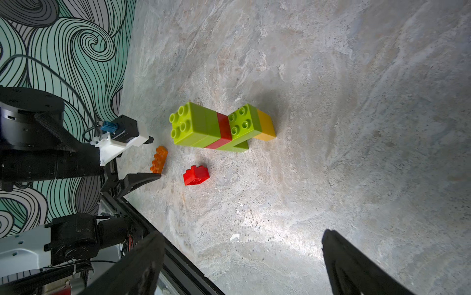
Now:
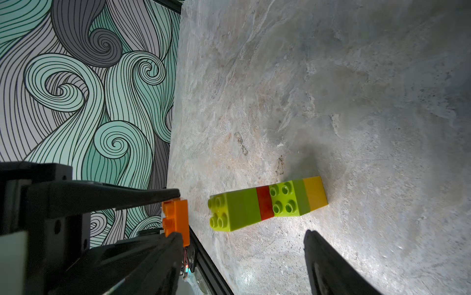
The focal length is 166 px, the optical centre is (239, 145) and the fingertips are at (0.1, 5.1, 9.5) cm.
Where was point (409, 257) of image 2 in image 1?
[330, 155]
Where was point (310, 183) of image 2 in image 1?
[262, 115]
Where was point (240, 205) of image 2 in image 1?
[202, 116]
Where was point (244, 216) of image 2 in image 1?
[205, 128]
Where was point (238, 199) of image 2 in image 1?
[201, 111]
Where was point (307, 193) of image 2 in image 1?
[260, 121]
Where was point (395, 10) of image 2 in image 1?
out of view
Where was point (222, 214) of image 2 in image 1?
[186, 120]
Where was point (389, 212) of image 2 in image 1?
[318, 127]
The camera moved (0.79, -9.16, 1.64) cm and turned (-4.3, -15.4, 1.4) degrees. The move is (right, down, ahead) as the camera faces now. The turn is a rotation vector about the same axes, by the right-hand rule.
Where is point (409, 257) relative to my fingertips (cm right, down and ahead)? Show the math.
Match in image 1: (330, 155)
Lens distortion: small
Without the rotation = (330, 155) rotated by (4.3, 15.4, -1.4) degrees = (400, 140)
Disparity in y = 140 − 257 = -117 px
Pixels from centre = 140 − 145 = -5 px
Depth = (focal length × move down − pixels from centre × move ahead) / disparity = (166 × (-9.16) − (-5) × 1.64) / (-117) = (-1520.56 − (-8.2)) / (-117) = -1512.36 / (-117) = 12.9 cm
Right of the camera ≈ 13.2 cm
Down from the camera ≈ 8.1 cm
Offset = (right, down, depth) − fingertips = (13.2, 8.1, 12.9) − (0.1, 5.1, 9.5) = (13.1, 3.0, 3.4) cm
Between the fingers? no
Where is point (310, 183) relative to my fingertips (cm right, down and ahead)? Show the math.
Match in image 1: (262, 115)
Lens distortion: small
Without the rotation = (262, 115) rotated by (4.3, 15.4, -1.4) degrees = (310, 98)
Disparity in y = 98 − 183 = -85 px
Pixels from centre = 98 − 145 = -47 px
Depth = (focal length × move down − pixels from centre × move ahead) / disparity = (166 × (-9.16) − (-47) × 1.64) / (-85) = (-1520.56 − (-77.08)) / (-85) = -1443.48 / (-85) = 17.0 cm
Right of the camera ≈ 7.2 cm
Down from the camera ≈ 3.5 cm
Offset = (right, down, depth) − fingertips = (7.2, 3.5, 17.0) − (0.1, 5.1, 9.5) = (7.1, -1.6, 7.5) cm
Between the fingers? no
